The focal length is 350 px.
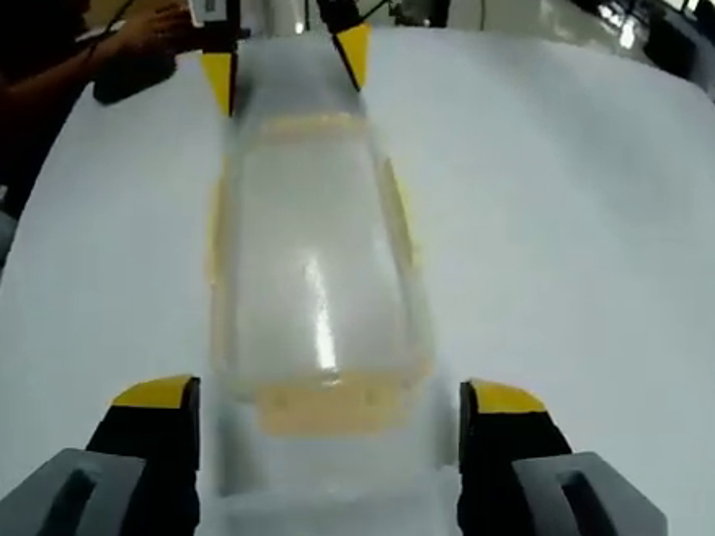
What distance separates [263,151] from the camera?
8.97 inches

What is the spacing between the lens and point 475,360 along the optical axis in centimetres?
16.7

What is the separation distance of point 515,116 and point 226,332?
0.28 m

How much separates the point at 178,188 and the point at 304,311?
0.13 m

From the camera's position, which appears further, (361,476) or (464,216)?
(464,216)

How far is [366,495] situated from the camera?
13.6 centimetres

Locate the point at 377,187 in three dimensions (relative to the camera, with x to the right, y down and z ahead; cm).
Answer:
(1.3, -5.1, 21.6)

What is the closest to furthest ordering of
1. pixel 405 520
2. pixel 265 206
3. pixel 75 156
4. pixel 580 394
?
pixel 405 520
pixel 580 394
pixel 265 206
pixel 75 156

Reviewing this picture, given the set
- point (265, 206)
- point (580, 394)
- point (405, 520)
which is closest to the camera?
point (405, 520)

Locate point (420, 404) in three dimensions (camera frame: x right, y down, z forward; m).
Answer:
(0.031, 0.066, 0.157)

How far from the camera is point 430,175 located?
222 millimetres

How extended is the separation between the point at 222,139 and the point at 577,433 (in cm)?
30.6

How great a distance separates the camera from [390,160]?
22.3cm

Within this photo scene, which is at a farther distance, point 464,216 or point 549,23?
point 549,23

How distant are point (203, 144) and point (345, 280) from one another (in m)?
0.15

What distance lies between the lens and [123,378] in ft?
0.50

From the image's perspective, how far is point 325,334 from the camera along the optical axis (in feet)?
0.56

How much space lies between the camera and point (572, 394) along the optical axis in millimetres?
157

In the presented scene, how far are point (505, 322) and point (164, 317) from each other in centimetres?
18.8

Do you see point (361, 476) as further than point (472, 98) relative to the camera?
No

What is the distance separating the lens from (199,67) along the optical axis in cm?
28.6

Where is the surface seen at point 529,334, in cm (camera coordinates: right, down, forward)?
(9.6, 3.8, 17.4)

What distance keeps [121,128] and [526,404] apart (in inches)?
13.77
